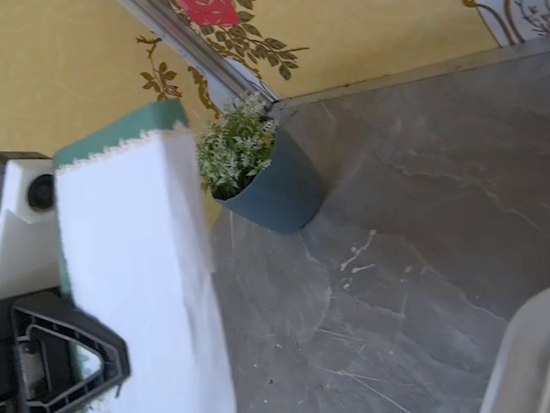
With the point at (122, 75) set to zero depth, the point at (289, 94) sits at 0.120 meters.
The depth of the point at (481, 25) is 0.531 meters.
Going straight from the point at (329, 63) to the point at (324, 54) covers 0.019 meters.
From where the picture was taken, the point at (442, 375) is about 0.385 meters away.
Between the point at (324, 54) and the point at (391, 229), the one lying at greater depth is the point at (324, 54).
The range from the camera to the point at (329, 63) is 0.694 meters.
